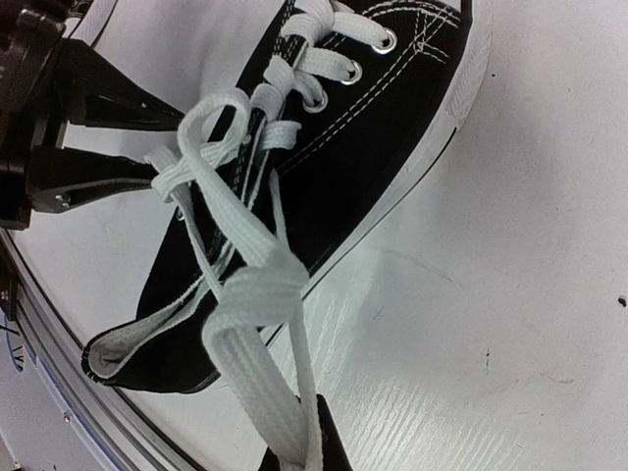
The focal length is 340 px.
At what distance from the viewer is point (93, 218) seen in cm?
23.1

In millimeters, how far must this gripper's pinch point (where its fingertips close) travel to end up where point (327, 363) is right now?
47

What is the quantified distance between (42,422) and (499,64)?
0.529 m

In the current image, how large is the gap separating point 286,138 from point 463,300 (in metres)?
0.087

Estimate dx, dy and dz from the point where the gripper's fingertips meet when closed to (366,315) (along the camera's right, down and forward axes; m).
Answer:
(0.022, -0.019, 0.040)

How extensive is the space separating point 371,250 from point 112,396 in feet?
0.720

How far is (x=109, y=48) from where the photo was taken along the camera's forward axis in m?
0.246

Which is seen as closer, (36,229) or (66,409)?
(66,409)

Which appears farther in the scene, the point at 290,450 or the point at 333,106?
the point at 333,106

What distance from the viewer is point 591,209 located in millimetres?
95

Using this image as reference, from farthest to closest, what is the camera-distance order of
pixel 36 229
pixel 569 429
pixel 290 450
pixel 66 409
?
pixel 36 229, pixel 66 409, pixel 569 429, pixel 290 450

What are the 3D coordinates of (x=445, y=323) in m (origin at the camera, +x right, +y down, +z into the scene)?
(0.053, 0.033, 0.120)

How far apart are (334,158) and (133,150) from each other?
16.3 centimetres

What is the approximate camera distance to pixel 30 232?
309mm

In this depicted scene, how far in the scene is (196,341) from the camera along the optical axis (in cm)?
12.8

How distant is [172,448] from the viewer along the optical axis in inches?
7.14

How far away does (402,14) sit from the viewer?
9.3 centimetres

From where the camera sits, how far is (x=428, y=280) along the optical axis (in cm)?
12.4

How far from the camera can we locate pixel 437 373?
0.119 m

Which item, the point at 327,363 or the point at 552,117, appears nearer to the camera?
the point at 552,117

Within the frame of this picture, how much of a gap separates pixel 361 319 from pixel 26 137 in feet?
0.539

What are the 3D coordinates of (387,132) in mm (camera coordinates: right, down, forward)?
(26, -34, 106)

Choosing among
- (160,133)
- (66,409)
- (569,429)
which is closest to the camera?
(569,429)

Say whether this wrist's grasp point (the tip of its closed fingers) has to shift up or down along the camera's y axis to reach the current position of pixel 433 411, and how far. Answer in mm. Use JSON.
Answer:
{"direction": "down", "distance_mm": 20}

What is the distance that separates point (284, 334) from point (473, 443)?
0.314ft

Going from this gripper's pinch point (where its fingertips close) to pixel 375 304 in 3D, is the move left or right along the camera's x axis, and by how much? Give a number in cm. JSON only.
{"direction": "right", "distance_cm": 2.5}

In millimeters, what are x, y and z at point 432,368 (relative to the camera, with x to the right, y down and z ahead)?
(50, 52, 121)
